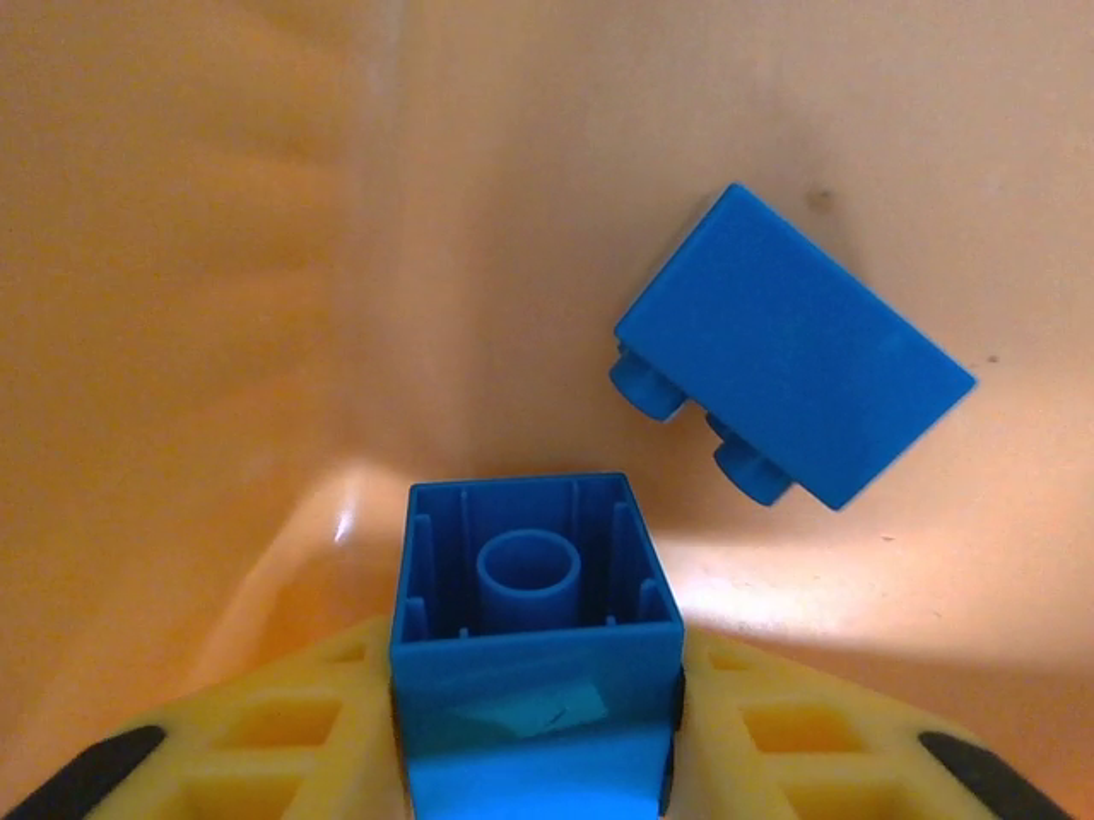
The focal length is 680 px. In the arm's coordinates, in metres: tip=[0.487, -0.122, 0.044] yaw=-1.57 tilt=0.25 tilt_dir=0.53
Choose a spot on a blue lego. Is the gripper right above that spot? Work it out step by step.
Blue lego: pixel (814, 383)
Spot straight below the gripper: (541, 661)
Error right in the image ~ 0.029 m
Error up in the image ~ 0.043 m
Image right, in the arm's axes = (cos(yaw), sin(yaw)) = (cos(-1.57), sin(-1.57)) = (0.001, -1.000)
Image up, in the arm's axes = (-sin(yaw), cos(yaw)) = (1.000, 0.001)
Move = error right * image right + error up * image up = 0.029 * (0.001, -1.000) + 0.043 * (1.000, 0.001) = (0.043, -0.029) m
Goal = tip + move = (0.487, -0.122) + (0.043, -0.029) = (0.530, -0.151) m
Length of the move = sqrt(0.043**2 + (-0.029)**2) = 0.052 m
Lined up (within 0.02 m)? 0.052 >= 0.02, so no
